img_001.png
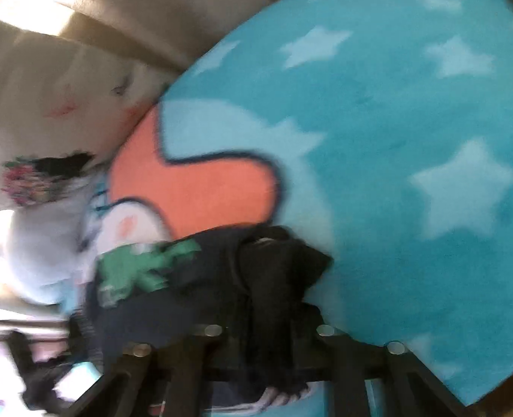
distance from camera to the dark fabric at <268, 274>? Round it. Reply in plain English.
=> It's 0.11 m away.
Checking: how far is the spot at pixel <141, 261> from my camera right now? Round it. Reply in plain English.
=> I'd estimate 0.19 m.
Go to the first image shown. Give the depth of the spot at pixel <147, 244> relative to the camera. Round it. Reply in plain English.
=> Roughly 0.21 m.
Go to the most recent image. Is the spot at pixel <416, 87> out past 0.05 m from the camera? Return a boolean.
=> true
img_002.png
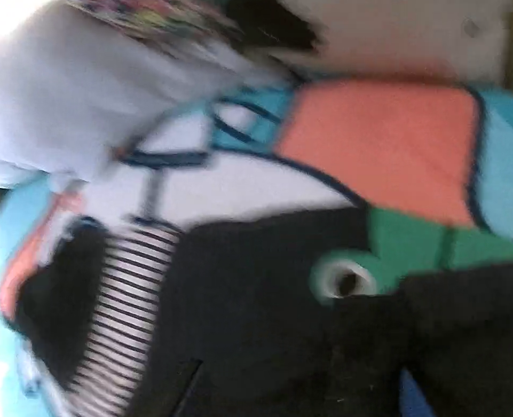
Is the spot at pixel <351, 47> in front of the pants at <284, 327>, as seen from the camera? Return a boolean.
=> false
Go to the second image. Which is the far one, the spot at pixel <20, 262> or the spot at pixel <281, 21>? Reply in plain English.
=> the spot at pixel <20, 262>
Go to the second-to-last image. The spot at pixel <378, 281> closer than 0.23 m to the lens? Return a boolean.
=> true
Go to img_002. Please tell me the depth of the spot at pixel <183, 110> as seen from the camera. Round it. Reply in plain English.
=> Close to 0.27 m.
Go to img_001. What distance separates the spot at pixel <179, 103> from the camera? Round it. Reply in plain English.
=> Depth: 0.24 m.
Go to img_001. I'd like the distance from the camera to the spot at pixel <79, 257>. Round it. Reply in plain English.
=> It's about 0.33 m away.
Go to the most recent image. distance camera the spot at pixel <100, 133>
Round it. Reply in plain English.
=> Somewhere near 0.26 m.
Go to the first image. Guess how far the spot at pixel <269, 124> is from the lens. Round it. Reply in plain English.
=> Estimated at 0.17 m.
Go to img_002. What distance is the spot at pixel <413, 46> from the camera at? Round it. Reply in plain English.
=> 0.17 m or so.
